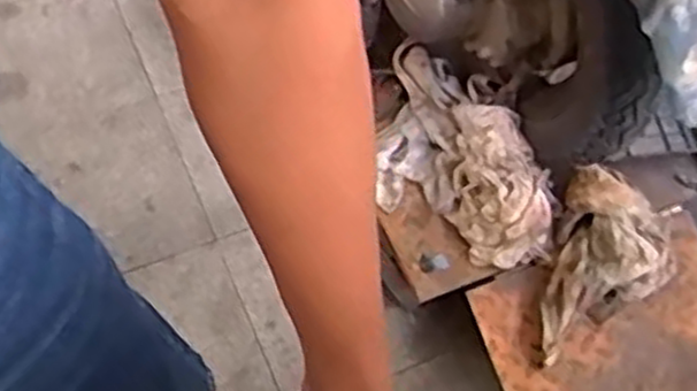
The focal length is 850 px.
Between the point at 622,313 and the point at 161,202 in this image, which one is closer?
the point at 622,313

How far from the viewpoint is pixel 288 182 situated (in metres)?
0.373

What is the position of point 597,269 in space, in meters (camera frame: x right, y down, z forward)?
(0.316, 0.094, 1.099)

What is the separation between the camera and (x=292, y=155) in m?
0.362

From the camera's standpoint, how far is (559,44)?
1076 millimetres

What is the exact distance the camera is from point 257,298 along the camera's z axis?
48.45 inches

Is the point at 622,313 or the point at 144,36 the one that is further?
the point at 144,36

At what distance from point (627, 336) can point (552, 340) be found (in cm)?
12.4

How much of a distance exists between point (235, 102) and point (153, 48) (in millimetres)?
1138

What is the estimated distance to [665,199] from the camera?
1257mm

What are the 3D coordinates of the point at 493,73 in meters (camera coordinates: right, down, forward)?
(0.200, -0.168, 1.175)

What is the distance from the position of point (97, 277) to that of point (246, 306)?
0.703 metres

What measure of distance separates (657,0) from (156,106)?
85.8 centimetres

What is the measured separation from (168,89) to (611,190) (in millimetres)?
713

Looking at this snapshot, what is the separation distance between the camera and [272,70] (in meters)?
0.336

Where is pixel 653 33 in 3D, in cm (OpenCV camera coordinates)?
(28.7, -15.2, 81.0)

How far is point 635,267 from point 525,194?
163mm

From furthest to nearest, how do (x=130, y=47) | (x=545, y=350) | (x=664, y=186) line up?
(x=130, y=47) → (x=664, y=186) → (x=545, y=350)

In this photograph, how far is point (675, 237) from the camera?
3.961ft

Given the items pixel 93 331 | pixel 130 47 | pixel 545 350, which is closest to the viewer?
pixel 93 331

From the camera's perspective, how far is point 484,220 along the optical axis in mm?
1135

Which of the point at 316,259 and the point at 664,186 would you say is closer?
the point at 316,259

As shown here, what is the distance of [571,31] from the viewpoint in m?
1.046
